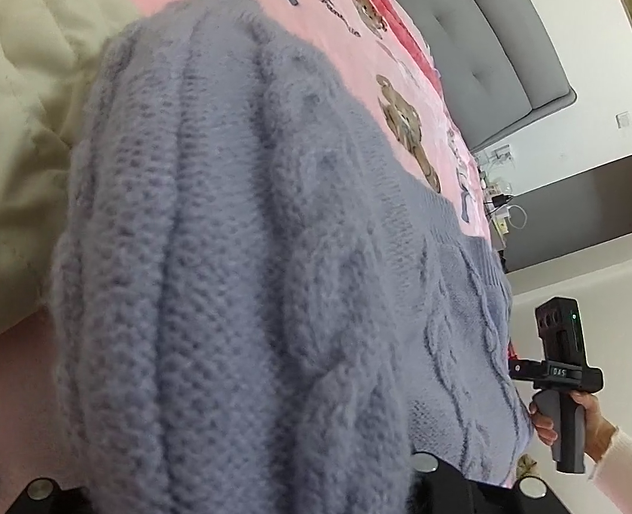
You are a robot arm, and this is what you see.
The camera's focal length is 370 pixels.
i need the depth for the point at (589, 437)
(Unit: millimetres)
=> From the viewpoint of this photo, the point at (589, 437) is 324 millimetres away.
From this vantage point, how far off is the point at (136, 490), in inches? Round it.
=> From where the picture was taken, the point at (136, 490) is about 2 inches away.
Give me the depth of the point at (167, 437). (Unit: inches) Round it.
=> The point at (167, 437) is at a depth of 2 inches.
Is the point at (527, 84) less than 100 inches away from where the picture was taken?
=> yes
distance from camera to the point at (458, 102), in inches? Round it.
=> The estimated depth of the point at (458, 102) from the camera is 56 inches.
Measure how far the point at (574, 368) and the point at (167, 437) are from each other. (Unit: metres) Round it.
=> The distance of the point at (574, 368) from the point at (167, 437) is about 0.43 metres.
